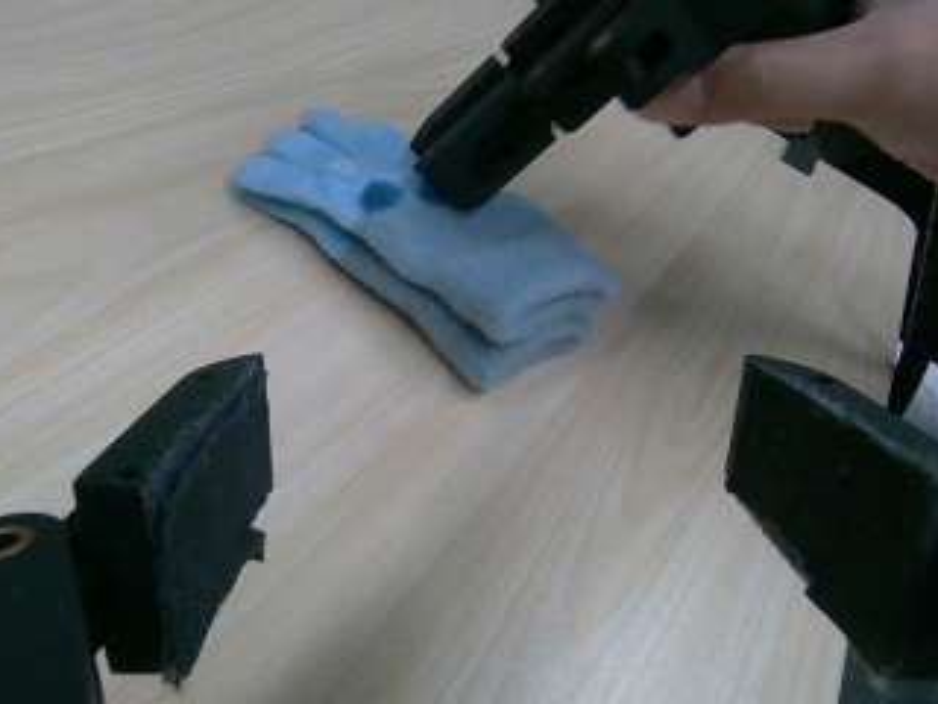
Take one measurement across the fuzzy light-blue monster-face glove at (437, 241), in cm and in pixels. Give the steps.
True span: about 12.6 cm
Endpoints: (300, 130), (569, 348)
Apparent span = sqrt((569 - 300)^2 + (348 - 130)^2) = 346 px
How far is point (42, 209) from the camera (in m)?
0.195
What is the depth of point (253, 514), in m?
0.089
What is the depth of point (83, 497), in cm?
6.4
